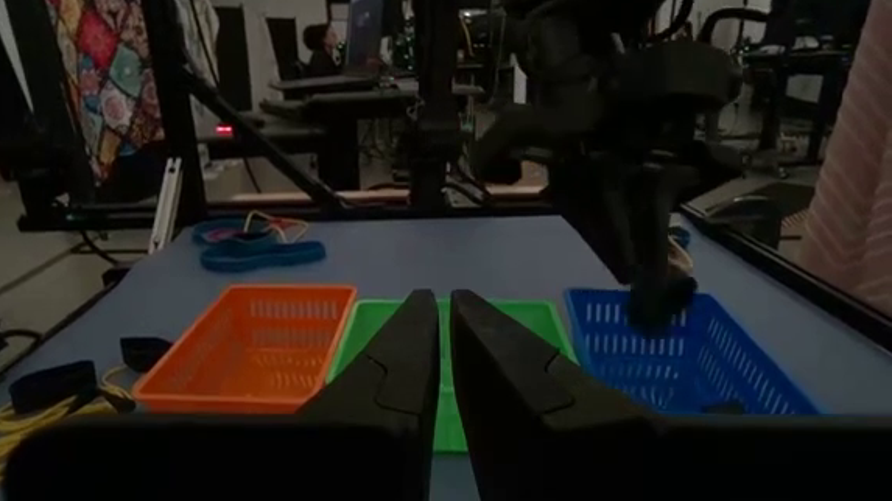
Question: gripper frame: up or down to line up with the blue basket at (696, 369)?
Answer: In the gripper frame, the vertical direction toward the blue basket at (696, 369) is down.

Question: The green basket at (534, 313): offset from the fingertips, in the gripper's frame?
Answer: The hand-frame displacement from the fingertips to the green basket at (534, 313) is 9.3 centimeters right, 14.3 centimeters down and 24.2 centimeters forward.

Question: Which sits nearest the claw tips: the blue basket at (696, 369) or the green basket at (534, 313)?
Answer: I'd say the green basket.

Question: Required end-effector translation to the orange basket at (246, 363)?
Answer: The move is 13.5 centimeters left, 19.7 centimeters down and 25.3 centimeters forward.

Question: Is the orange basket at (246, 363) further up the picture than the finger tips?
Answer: No.

